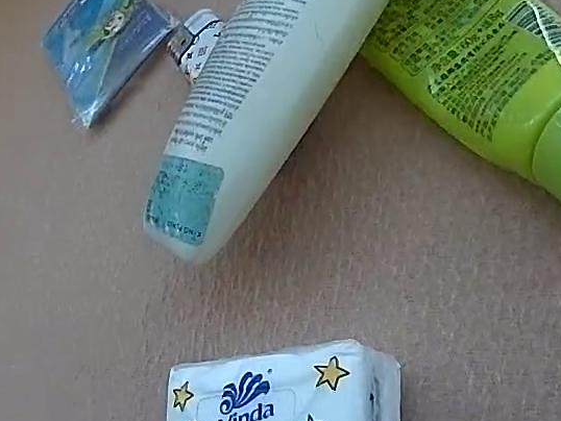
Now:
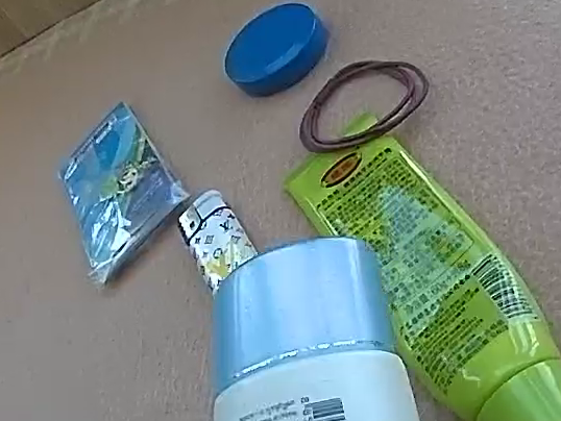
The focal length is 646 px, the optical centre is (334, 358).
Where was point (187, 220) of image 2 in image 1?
[177, 42]
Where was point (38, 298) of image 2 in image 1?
[20, 166]
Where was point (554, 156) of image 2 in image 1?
out of view
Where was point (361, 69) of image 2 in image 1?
out of view
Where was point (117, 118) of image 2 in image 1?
out of view
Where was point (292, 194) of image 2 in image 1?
out of view
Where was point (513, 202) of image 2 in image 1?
out of view
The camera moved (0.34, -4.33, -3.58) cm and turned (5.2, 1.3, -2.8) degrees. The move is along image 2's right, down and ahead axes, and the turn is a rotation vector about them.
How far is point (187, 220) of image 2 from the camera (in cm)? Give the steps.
Same point in image 1: (177, 42)
Lens distortion: too large to triangulate
Depth by eye ≈ 25.6 cm
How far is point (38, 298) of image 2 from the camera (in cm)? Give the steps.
Same point in image 1: (20, 166)
Lens distortion: too large to triangulate
Depth by eye ≈ 31.4 cm
